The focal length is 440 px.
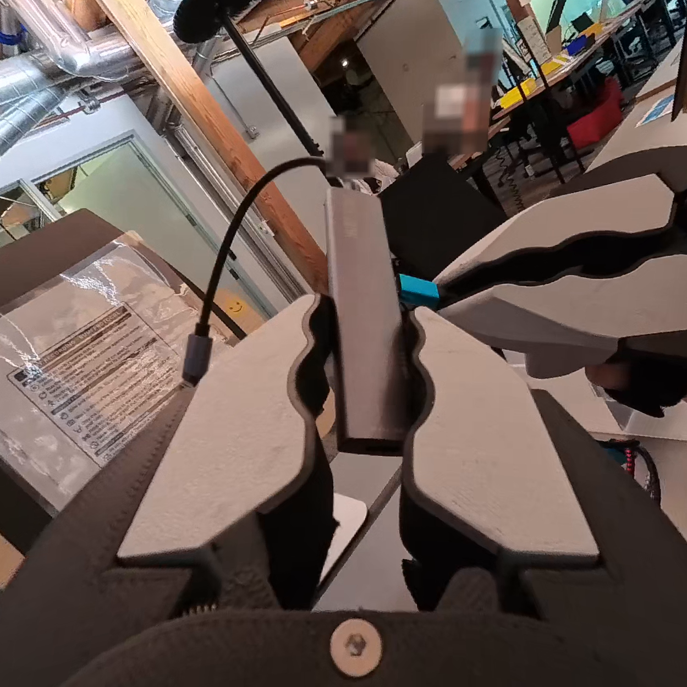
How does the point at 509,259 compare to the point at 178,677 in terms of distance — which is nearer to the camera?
the point at 178,677

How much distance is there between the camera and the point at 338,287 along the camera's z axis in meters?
0.135

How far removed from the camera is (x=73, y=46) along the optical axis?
8.989 feet

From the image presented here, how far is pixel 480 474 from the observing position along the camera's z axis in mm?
74

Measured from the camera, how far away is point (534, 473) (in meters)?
0.073

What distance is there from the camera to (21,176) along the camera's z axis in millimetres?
3478

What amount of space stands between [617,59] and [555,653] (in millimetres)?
6466

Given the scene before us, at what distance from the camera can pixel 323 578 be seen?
0.509 metres

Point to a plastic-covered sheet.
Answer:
[71, 371]

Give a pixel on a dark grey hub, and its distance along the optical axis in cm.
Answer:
(364, 303), 13.2 cm

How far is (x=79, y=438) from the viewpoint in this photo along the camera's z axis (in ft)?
1.467

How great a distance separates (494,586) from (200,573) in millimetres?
40

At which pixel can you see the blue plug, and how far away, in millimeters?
(417, 290), 145 millimeters

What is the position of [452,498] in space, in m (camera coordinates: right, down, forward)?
(0.018, 0.025, 0.070)

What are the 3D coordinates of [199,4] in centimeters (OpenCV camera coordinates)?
(-55.7, -133.1, 177.0)

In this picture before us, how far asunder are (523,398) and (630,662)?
1.83 inches

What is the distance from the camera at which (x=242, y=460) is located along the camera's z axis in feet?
0.259

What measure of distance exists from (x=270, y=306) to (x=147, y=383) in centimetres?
407.5
